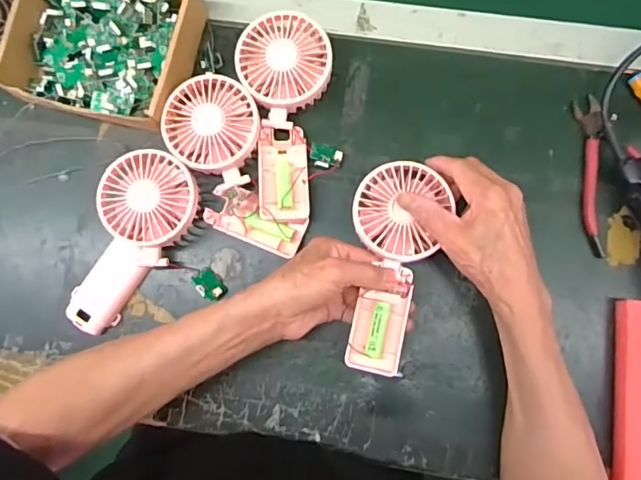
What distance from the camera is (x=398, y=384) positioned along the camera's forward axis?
46.2 centimetres

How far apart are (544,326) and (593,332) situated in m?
0.089

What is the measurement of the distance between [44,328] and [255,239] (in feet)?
0.722

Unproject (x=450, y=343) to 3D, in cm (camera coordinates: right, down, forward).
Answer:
(12.1, 9.6, 46.8)

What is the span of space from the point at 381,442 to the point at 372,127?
0.978 feet

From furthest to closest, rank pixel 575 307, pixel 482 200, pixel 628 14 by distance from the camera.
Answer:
pixel 628 14, pixel 575 307, pixel 482 200

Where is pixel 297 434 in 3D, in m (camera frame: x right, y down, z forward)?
(-0.021, 0.178, 0.460)

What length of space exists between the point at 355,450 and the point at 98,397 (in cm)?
22.6

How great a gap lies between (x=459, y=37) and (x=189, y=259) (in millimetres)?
344

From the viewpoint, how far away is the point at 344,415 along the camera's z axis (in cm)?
46.0

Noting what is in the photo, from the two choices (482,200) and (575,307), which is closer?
(482,200)

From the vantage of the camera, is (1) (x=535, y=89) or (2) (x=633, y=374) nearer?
(2) (x=633, y=374)

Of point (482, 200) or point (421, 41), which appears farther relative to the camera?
point (421, 41)

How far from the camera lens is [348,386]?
464 millimetres

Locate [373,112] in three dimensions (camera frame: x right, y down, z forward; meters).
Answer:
(0.052, -0.126, 0.498)

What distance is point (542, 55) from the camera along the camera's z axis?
488mm

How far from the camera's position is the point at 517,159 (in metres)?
0.480

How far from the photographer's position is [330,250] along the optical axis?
43.4 centimetres

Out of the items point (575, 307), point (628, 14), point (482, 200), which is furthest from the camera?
point (628, 14)

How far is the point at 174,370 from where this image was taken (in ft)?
1.279

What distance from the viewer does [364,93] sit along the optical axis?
49.7cm

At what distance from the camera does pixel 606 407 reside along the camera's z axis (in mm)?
451

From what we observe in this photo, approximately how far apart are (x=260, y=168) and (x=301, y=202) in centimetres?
5.0
